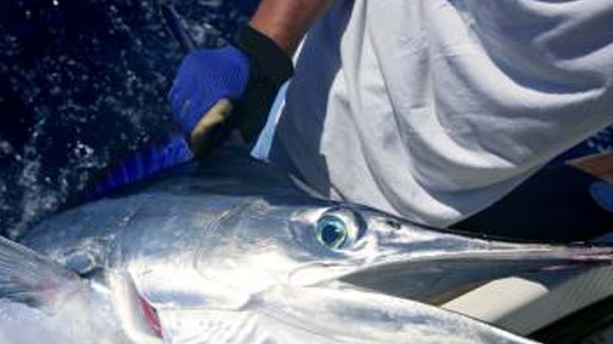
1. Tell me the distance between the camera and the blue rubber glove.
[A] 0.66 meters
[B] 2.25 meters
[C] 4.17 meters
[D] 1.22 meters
D
